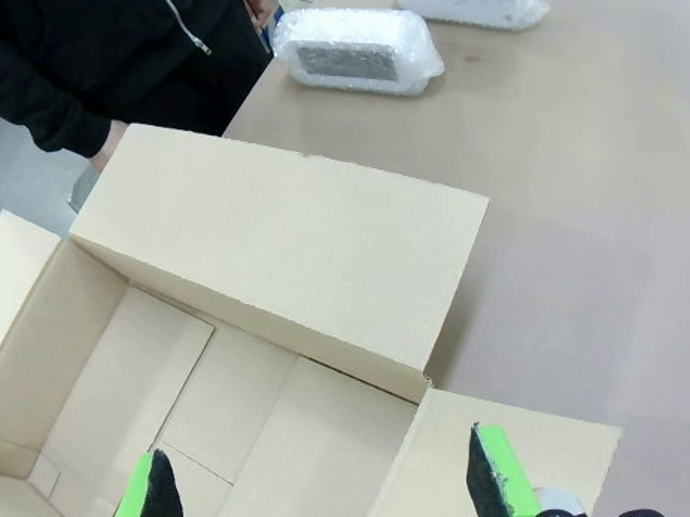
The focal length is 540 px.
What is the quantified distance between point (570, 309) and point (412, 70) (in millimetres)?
268

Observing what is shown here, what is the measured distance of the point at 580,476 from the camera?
0.691 feet

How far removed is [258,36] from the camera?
34.59 inches

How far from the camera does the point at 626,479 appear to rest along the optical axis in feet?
1.11

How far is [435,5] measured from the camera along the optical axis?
22.22 inches

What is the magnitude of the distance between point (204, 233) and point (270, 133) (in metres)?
0.22

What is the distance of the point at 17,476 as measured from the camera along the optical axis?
45.1 centimetres

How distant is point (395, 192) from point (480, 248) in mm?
127

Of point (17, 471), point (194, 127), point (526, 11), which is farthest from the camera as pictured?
point (194, 127)

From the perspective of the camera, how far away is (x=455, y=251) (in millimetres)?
334

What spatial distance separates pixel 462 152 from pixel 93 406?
1.438 ft

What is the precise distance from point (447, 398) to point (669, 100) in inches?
15.90

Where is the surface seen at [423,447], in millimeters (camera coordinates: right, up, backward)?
(46, -106, -290)

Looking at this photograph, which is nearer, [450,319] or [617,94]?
[450,319]

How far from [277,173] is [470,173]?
18.9cm

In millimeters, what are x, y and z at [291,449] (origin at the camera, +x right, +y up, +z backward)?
(-42, -152, -411)

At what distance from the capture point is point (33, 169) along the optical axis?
2.18 meters

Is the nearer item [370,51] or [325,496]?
[325,496]

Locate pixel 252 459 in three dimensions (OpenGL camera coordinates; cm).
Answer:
(-7.4, -16.4, -41.5)

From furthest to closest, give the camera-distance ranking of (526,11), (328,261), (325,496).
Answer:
(526,11) → (325,496) → (328,261)

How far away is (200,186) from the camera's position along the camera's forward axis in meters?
0.42

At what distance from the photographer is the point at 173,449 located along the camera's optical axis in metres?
0.44
